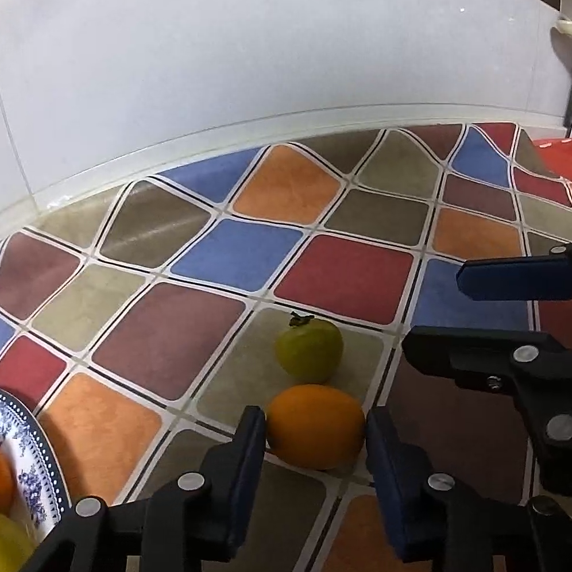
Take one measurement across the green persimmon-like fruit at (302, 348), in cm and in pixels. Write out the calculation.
Actual size ≈ 2.8 cm
Edges: (275, 341), (341, 360)
Size in the image = √((341 - 275)² + (360 - 341)²) = 69 px
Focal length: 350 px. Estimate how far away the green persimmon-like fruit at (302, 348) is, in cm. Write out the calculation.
Distance = focal length · actual size / size in the image = 350 · 2.8 / 69 = 14.2 cm
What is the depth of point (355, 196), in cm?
27.2
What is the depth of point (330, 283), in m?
0.199
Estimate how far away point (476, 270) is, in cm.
13.7
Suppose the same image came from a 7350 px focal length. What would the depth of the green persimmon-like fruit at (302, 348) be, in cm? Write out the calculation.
Distance = focal length · actual size / size in the image = 7350 · 2.8 / 69 = 298.3 cm
